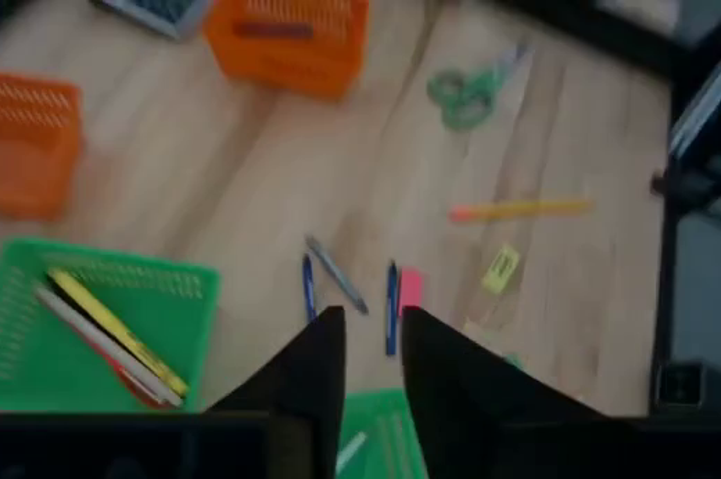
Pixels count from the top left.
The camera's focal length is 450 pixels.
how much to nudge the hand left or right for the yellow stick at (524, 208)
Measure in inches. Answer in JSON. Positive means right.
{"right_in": 7.4}
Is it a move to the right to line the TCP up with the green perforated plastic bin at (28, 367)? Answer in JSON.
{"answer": false}
